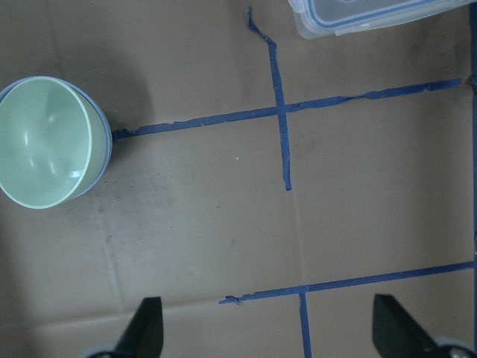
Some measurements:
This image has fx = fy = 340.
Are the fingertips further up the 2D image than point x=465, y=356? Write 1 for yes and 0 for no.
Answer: 1
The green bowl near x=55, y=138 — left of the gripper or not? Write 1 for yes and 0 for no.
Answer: 1
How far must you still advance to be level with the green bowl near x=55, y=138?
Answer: 27cm
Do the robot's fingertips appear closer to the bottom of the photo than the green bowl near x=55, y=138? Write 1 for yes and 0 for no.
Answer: 1
